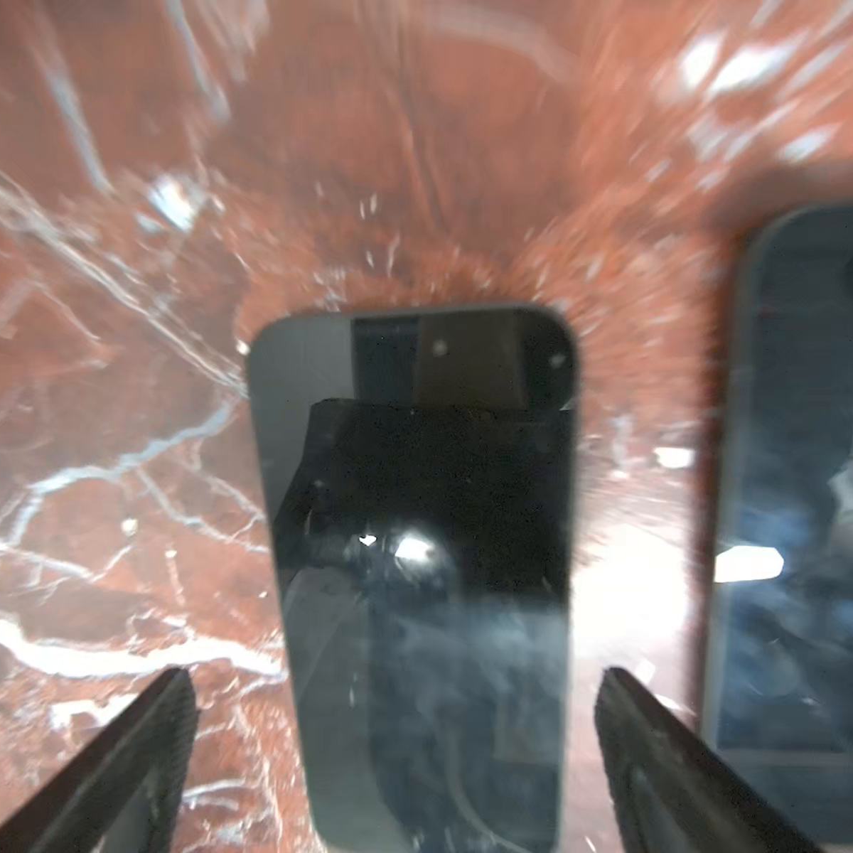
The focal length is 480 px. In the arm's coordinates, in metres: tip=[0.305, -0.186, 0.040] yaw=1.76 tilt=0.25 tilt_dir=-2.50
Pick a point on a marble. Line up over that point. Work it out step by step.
Marble: at (31, 200)
Where the gripper would land: (404, 608)
Error right in the image ~ -0.087 m
Error up in the image ~ 0.093 m
Image right, in the arm's axes = (cos(yaw), sin(yaw)) = (cos(1.76), sin(1.76)) = (-0.188, 0.982)
Image up, in the arm's axes = (-sin(yaw), cos(yaw)) = (-0.982, -0.188)
Move = error right * image right + error up * image up = -0.087 * (-0.188, 0.982) + 0.093 * (-0.982, -0.188) = (-0.075, -0.103) m
New position = tip + move = (0.305, -0.186) + (-0.075, -0.103) = (0.230, -0.289) m
Distance to move = sqrt((-0.075)**2 + (-0.103)**2) = 0.127 m
Lined up to begin with (within 0.02 m)? 0.127 >= 0.02, so no
